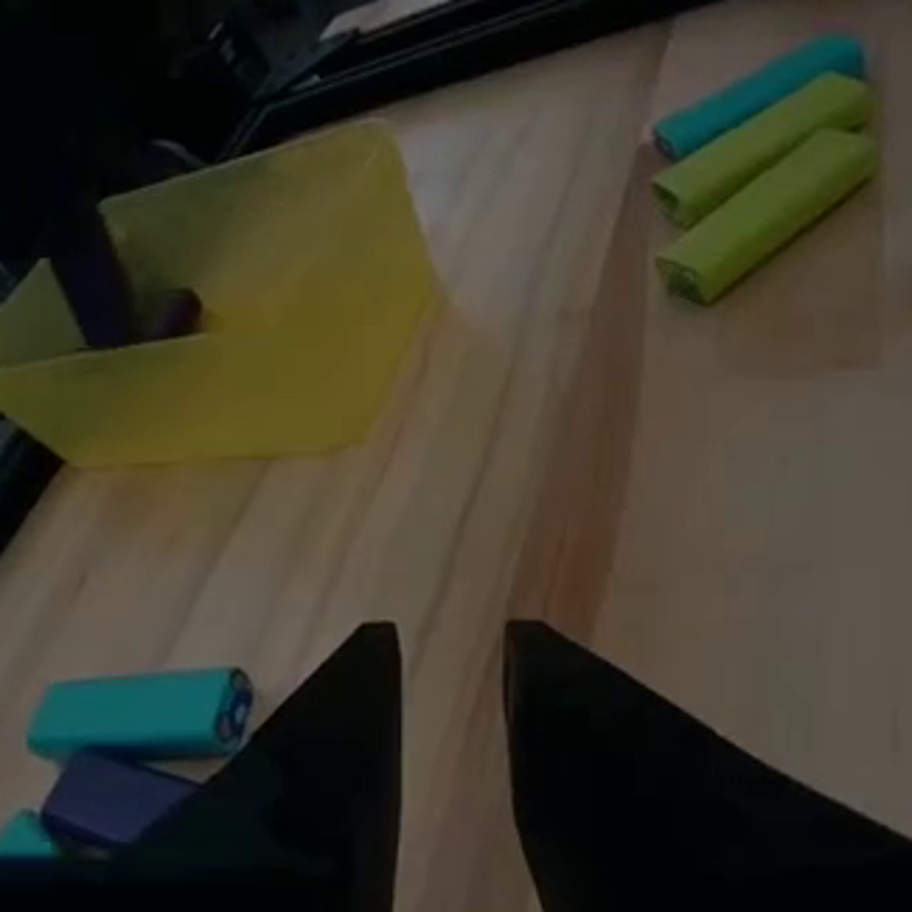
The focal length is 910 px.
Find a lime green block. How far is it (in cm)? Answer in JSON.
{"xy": [697, 183], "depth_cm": 32.2}
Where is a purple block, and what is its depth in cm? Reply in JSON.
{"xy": [113, 798], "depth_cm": 25.9}
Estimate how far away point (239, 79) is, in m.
2.174
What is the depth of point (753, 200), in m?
0.302
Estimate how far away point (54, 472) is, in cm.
42.6
